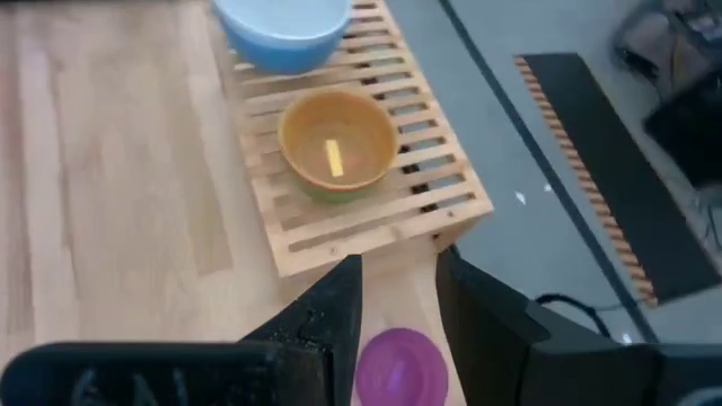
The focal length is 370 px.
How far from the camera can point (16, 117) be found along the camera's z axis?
533mm

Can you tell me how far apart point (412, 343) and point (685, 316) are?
173.3 centimetres

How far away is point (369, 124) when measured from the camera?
397mm

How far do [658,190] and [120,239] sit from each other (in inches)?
90.07

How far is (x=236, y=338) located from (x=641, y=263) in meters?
1.850

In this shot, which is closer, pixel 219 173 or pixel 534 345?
pixel 534 345

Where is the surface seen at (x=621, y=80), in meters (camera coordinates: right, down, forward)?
(1.551, -0.748, 2.161)

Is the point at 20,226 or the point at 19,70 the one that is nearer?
the point at 20,226

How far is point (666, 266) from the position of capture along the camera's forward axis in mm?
1655

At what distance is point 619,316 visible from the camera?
1.506 m

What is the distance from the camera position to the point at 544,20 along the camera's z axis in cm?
227.7

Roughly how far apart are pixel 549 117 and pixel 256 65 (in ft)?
6.211

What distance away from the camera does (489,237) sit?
155.3cm

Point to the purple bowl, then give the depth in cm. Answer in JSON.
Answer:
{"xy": [402, 367], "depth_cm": 48.5}

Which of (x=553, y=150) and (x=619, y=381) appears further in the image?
(x=553, y=150)

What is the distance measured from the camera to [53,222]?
0.483 metres

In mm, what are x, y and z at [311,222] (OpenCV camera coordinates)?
(-51, 18, 374)

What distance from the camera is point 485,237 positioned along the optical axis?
1550mm
